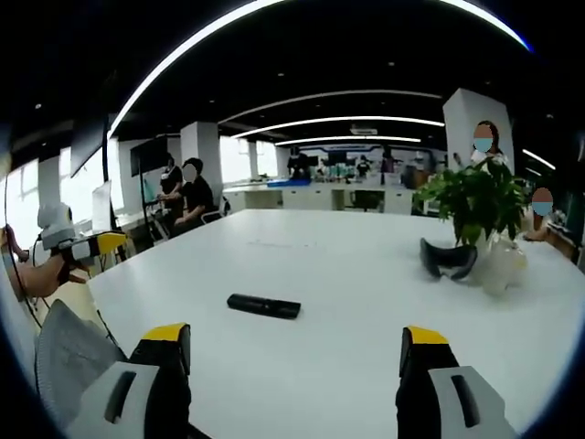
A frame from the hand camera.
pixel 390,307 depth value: 32cm.
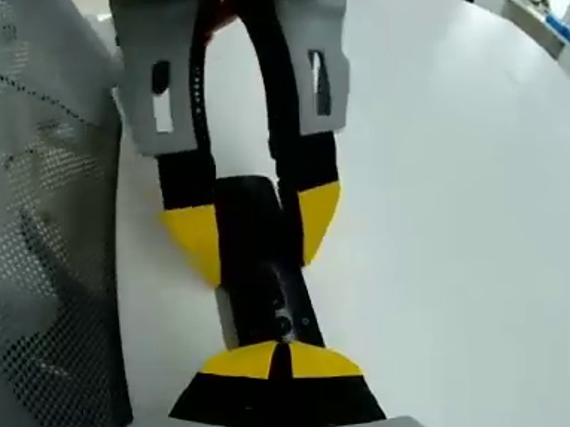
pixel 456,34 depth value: 44cm.
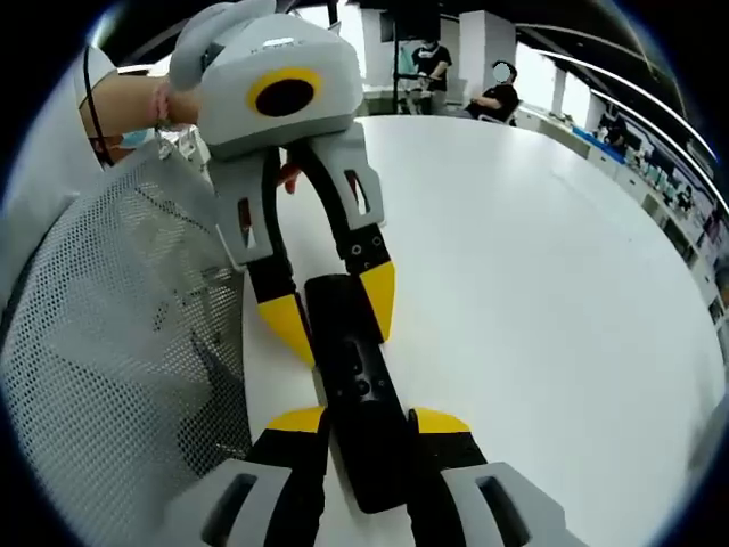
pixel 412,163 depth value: 33cm.
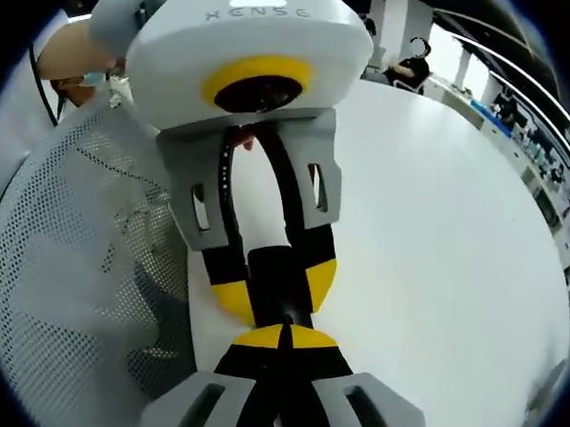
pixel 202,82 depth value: 4cm.
